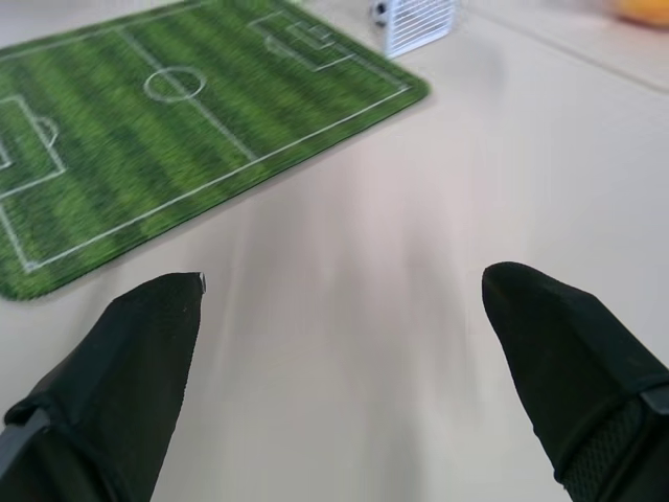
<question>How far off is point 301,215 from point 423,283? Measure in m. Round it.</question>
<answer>0.06</answer>
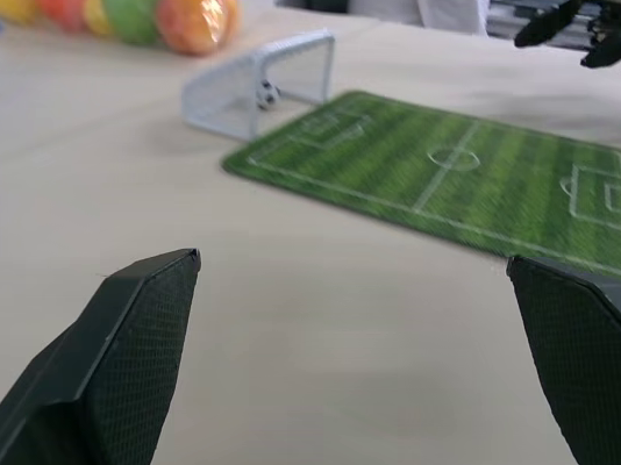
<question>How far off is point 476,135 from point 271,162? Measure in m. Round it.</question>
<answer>0.16</answer>
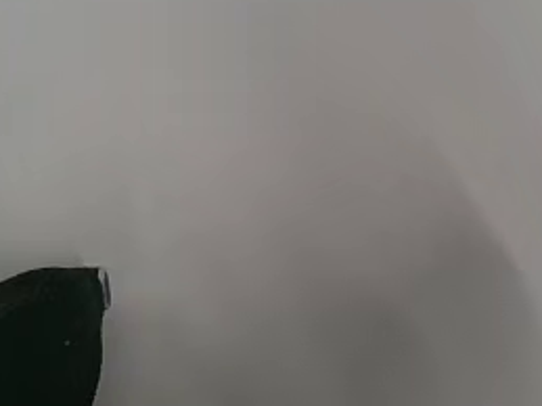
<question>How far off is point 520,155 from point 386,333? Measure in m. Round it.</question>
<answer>0.04</answer>
